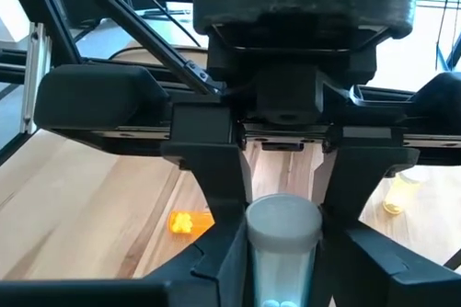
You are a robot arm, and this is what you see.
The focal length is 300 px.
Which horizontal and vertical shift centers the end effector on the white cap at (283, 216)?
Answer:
0.002 m left; 0.005 m up.
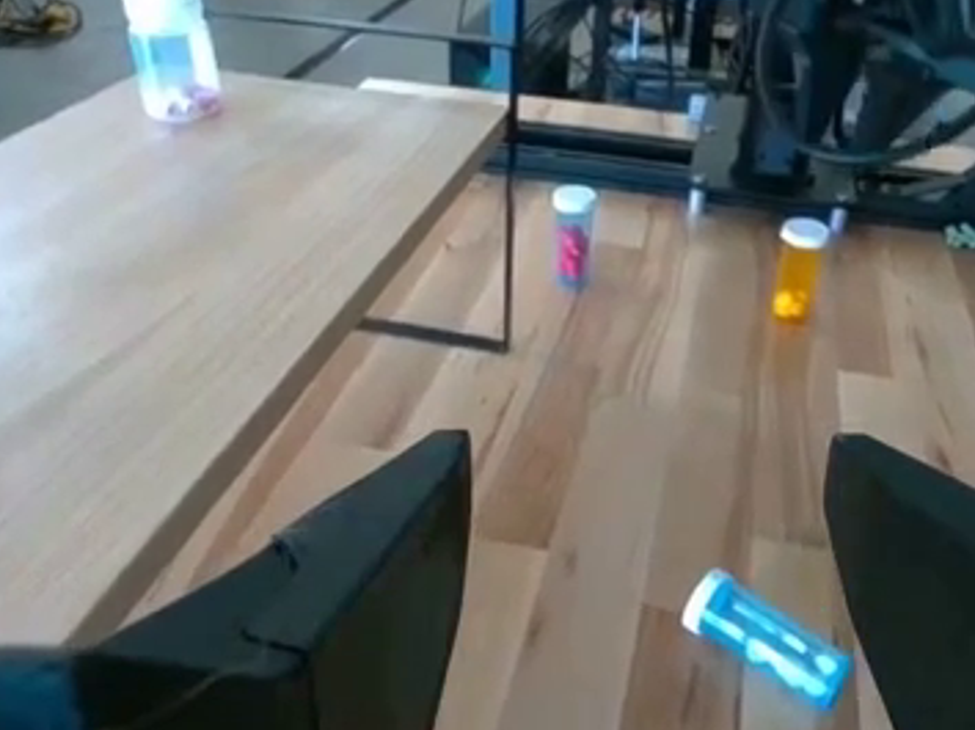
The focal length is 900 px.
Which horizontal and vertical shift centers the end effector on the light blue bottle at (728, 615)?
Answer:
0.046 m right; 0.173 m down.
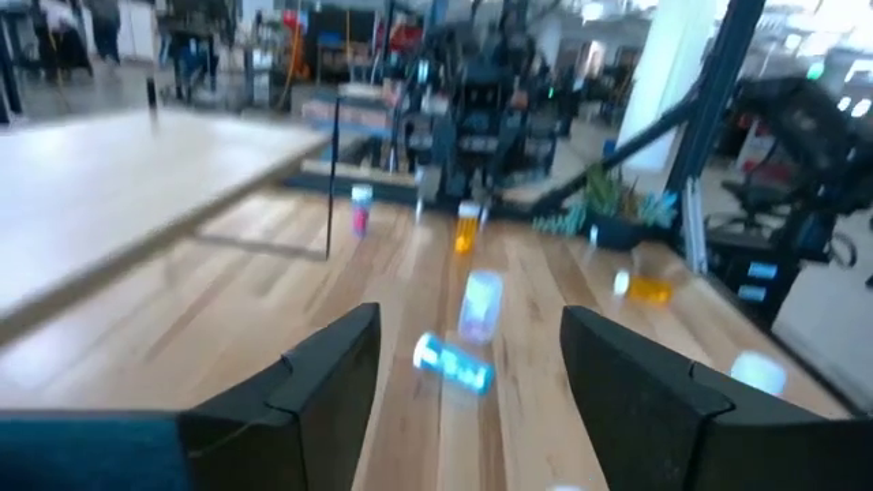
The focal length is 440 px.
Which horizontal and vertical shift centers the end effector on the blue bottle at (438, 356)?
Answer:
0.012 m left; 0.149 m down.
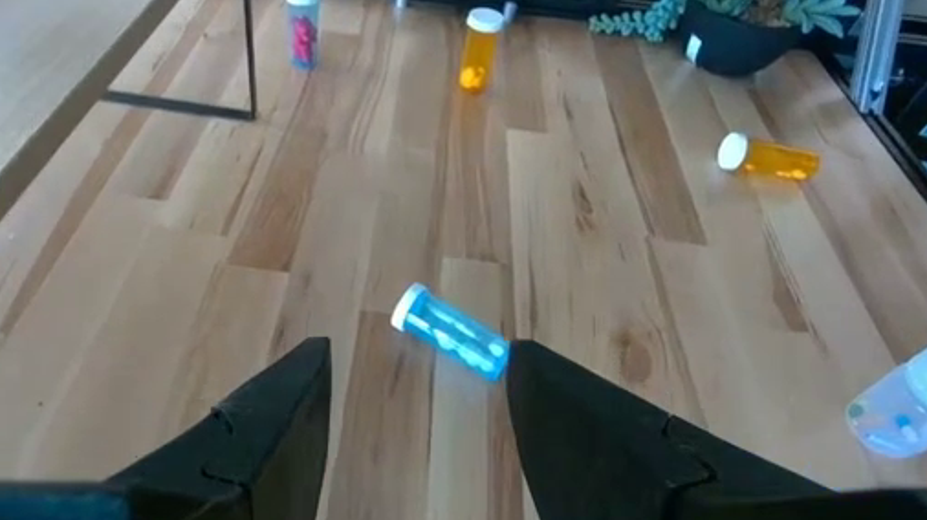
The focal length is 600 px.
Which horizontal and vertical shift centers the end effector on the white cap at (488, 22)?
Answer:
0.075 m right; 0.075 m up.
